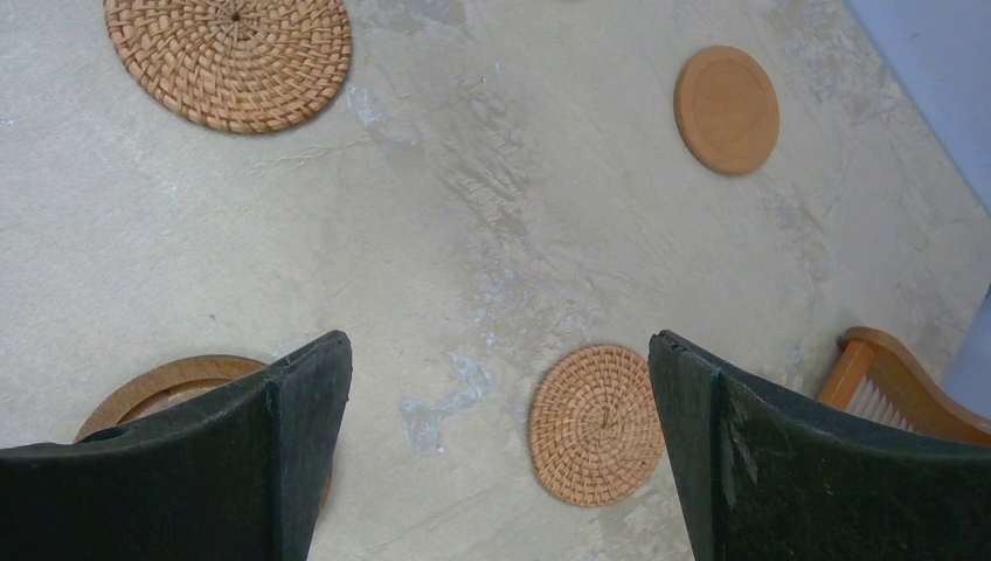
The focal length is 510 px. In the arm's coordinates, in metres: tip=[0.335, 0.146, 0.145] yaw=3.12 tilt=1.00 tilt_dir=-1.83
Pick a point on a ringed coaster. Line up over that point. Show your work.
Ringed coaster: pixel (184, 379)
Where the gripper would land: (417, 332)
Offset right in the picture ≈ -0.109 m
Offset up in the picture ≈ -0.020 m
Picture right, in the arm's axes = (cos(yaw), sin(yaw)) = (cos(3.12), sin(3.12)) = (-1.000, 0.022)
Picture up, in the arm's axes = (-sin(yaw), cos(yaw)) = (-0.022, -1.000)
Move = offset right × picture right + offset up × picture up = -0.109 × (-1.000, 0.022) + (-0.020) × (-0.022, -1.000) = (0.109, 0.018) m
Target = tip + move = (0.335, 0.146) + (0.109, 0.018) = (0.444, 0.164) m
Length of the move = √(0.109² + 0.018²) = 0.110 m
Lined up to begin with (within 0.02 m)? 0.110 ≥ 0.02, so no
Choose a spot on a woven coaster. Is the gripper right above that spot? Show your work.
Woven coaster: pixel (238, 61)
Where the gripper would land: (417, 332)
Offset right in the picture ≈ -0.091 m
Offset up in the picture ≈ 0.133 m
Picture right, in the arm's axes = (cos(yaw), sin(yaw)) = (cos(3.12), sin(3.12)) = (-1.000, 0.022)
Picture up, in the arm's axes = (-sin(yaw), cos(yaw)) = (-0.022, -1.000)
Move = offset right × picture right + offset up × picture up = -0.091 × (-1.000, 0.022) + 0.133 × (-0.022, -1.000) = (0.088, -0.135) m
Target = tip + move = (0.335, 0.146) + (0.088, -0.135) = (0.423, 0.011) m
Length of the move = √(0.088² + (-0.135)²) = 0.161 m
Lined up (within 0.02 m)? 0.161 ≥ 0.02, so no
